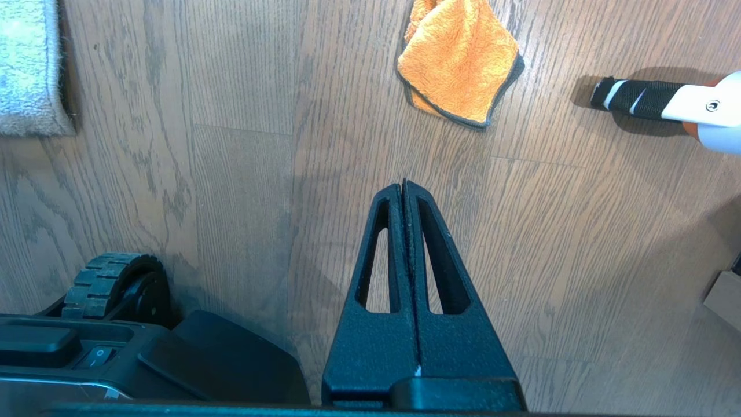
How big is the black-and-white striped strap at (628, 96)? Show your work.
Real size ≈ 7.5 cm
Opposite edges: (593, 92), (669, 101)
Size in pixels = √((669 - 593)² + (101 - 92)²) = 77 px
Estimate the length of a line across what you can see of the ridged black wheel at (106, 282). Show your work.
Real size ≈ 6.0 cm
Opposite edges: (91, 260), (119, 300)
Size in pixels = √((119 - 91)² + (300 - 260)²) = 49 px
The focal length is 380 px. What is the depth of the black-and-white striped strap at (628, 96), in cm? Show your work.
Distance from the camera = focal length × real size / size in pixels = 380 × 7.5 / 77 = 37.0 cm
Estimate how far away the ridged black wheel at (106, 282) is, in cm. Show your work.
Distance from the camera = focal length × real size / size in pixels = 380 × 6.0 / 49 = 46.5 cm
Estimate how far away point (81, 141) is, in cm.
47.5
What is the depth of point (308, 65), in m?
0.435
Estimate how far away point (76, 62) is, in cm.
44.0
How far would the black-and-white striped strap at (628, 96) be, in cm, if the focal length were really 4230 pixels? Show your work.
Distance from the camera = focal length × real size / size in pixels = 4230 × 7.5 / 77 = 412.0 cm
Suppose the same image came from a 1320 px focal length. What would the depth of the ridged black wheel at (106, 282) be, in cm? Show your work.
Distance from the camera = focal length × real size / size in pixels = 1320 × 6.0 / 49 = 161.6 cm
